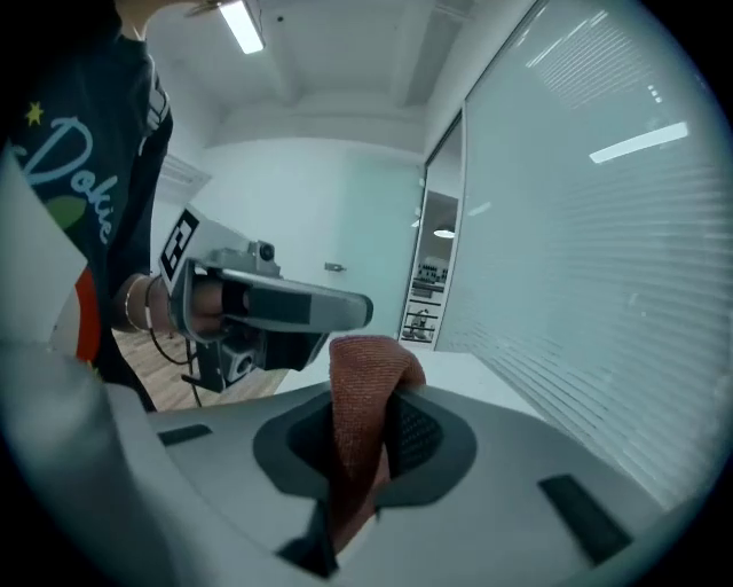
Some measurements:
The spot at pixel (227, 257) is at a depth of 109 millimetres.
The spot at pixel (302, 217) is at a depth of 1881 millimetres.
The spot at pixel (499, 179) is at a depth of 566 millimetres.
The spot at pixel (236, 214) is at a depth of 1869 millimetres.
